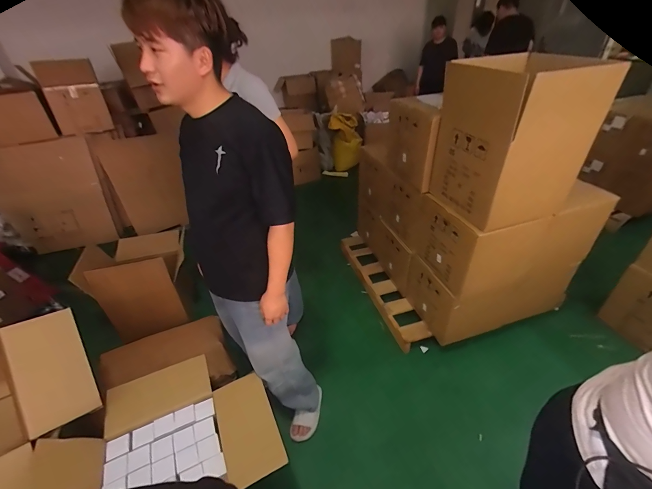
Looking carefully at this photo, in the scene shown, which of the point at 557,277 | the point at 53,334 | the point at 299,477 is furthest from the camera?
the point at 557,277

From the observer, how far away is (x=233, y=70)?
1.290 meters

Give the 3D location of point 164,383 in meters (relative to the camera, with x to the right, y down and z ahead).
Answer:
(-0.692, 0.593, 1.328)

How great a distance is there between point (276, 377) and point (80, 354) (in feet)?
2.599

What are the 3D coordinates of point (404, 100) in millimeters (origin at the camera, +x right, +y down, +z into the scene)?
(382, -702, 1518)

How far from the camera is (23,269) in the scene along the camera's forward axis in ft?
6.513

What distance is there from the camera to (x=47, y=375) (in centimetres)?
123.5

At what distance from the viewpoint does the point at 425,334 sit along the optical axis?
1721 mm

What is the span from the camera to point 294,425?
56.23 inches

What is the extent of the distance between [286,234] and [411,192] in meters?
0.934

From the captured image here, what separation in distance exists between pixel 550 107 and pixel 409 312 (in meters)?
1.247

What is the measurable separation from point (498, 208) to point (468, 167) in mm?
203

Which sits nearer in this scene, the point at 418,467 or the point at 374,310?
the point at 418,467

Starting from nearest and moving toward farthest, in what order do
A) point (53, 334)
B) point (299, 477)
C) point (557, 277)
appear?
point (53, 334)
point (299, 477)
point (557, 277)

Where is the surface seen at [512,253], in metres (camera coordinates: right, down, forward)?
(0.814, 0.040, 1.355)

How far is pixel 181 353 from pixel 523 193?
5.774 ft

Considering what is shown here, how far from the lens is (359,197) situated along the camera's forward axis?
2.340 m

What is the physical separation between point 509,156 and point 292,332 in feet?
4.595

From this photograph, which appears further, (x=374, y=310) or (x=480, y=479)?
(x=374, y=310)

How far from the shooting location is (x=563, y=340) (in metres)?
1.806

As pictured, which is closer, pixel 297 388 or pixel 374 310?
pixel 297 388

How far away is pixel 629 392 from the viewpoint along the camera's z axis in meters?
0.480

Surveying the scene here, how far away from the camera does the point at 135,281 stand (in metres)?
1.627
